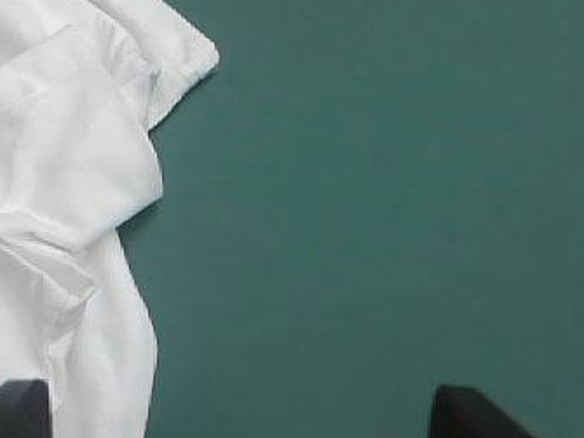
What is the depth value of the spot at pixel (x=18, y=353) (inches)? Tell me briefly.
Relative to the camera, the spot at pixel (x=18, y=353) sits at a depth of 14.3 in.
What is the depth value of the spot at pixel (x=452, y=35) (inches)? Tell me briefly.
Relative to the camera, the spot at pixel (x=452, y=35) sits at a depth of 18.3 in.
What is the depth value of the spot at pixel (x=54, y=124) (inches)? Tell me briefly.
Relative to the camera, the spot at pixel (x=54, y=124) sits at a depth of 14.3 in.
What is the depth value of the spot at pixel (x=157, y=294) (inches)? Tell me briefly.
Relative to the camera, the spot at pixel (x=157, y=294) sits at a depth of 15.5 in.
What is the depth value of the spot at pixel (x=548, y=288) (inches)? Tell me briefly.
Relative to the camera, the spot at pixel (x=548, y=288) sits at a depth of 17.3 in.
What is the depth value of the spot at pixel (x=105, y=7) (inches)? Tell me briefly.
Relative to the camera, the spot at pixel (x=105, y=7) sits at a depth of 15.7 in.
